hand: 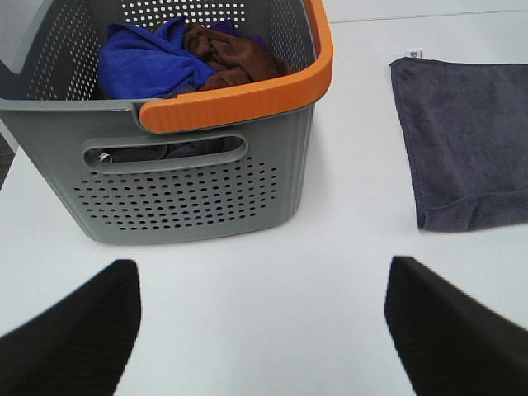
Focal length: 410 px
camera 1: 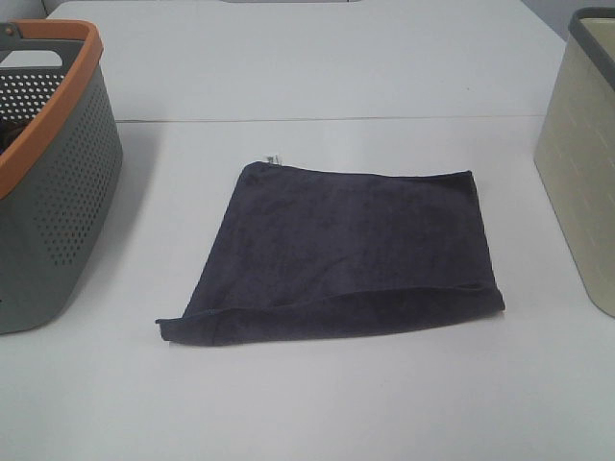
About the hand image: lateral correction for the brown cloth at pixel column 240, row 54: left
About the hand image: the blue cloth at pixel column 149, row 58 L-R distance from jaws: left: 123 mm
